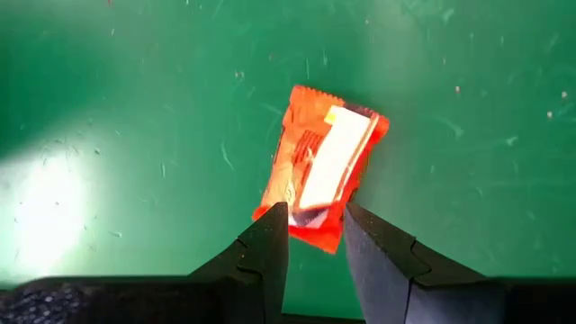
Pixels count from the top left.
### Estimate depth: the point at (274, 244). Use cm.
7.3 centimetres

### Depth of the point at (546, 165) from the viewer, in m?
0.156 metres

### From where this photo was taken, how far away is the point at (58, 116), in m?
0.189 metres

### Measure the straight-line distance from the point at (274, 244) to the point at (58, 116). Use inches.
7.7 inches

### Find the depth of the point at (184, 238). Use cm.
21.2 centimetres

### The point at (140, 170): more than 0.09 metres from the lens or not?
Yep

